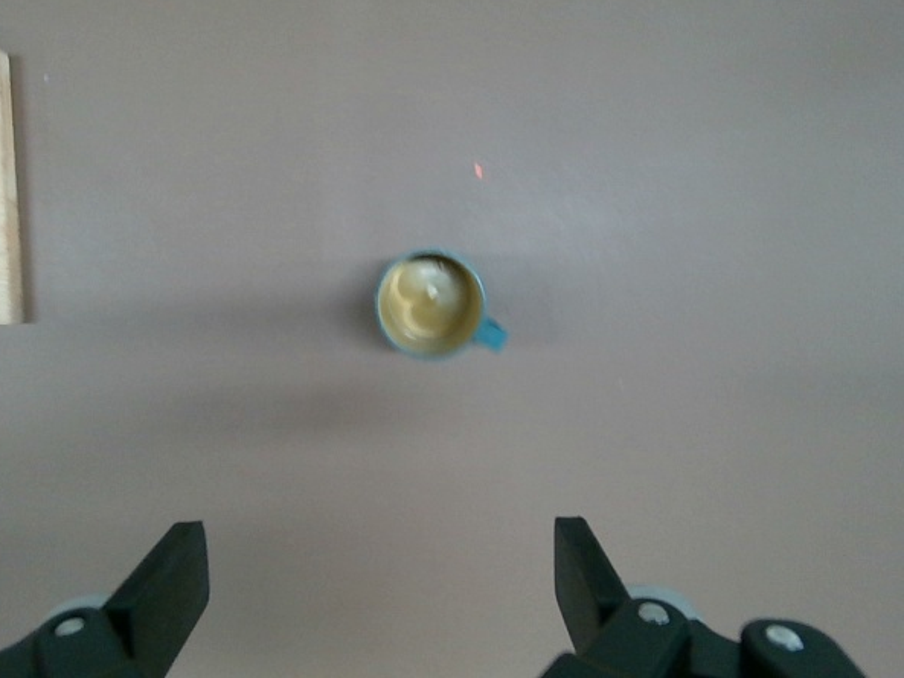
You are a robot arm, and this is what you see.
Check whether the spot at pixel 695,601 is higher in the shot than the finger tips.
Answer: no
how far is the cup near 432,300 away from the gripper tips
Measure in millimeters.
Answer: 370
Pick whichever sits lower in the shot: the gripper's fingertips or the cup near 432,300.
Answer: the gripper's fingertips
